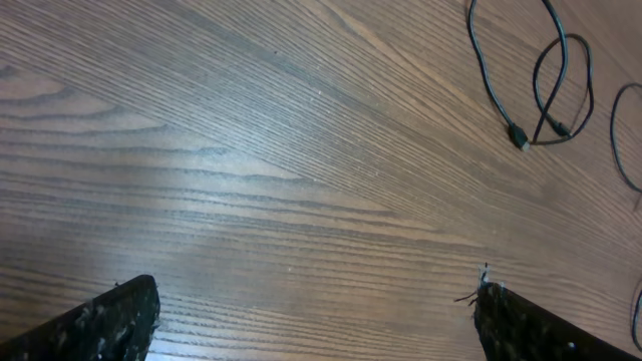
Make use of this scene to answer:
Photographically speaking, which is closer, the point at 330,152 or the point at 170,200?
the point at 170,200

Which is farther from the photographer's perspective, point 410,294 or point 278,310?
point 410,294

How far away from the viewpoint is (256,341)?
0.278 metres

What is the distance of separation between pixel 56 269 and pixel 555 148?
58.0 cm

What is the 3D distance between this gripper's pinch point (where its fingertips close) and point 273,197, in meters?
0.193

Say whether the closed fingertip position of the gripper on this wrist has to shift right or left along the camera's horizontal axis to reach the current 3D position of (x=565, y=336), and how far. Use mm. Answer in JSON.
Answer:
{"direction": "right", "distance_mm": 49}

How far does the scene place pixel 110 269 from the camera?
0.758 ft

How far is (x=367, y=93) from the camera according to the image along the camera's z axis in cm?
32.4

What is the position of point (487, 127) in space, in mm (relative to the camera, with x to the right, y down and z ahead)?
(203, -66, 400)

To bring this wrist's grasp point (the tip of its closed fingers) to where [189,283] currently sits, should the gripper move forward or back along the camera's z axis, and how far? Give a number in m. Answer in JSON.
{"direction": "forward", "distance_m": 0.159}

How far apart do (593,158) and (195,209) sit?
1.927 feet

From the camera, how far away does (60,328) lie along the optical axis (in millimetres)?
62

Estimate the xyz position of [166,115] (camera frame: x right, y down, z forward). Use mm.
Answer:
(-118, -49, 245)

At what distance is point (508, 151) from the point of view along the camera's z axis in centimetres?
41.8

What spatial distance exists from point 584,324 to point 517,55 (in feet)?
1.393

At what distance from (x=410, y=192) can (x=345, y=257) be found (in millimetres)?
101

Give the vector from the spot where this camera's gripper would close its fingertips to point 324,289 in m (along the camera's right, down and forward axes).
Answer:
(0.003, 0.068, 0.211)

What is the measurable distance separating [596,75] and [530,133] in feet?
0.644

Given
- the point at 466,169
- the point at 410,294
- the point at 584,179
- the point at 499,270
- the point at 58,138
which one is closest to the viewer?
the point at 58,138

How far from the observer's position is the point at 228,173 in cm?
26.6

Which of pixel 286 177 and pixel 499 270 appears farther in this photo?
pixel 499 270

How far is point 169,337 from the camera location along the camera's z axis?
0.248 metres

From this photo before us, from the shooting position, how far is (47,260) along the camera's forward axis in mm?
215

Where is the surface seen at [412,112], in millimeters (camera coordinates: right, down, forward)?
(97, -73, 348)

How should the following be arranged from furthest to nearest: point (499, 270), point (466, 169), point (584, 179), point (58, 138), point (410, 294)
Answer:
1. point (584, 179)
2. point (499, 270)
3. point (466, 169)
4. point (410, 294)
5. point (58, 138)

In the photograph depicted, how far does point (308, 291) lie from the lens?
29.9 cm

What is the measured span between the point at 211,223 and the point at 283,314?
104 mm
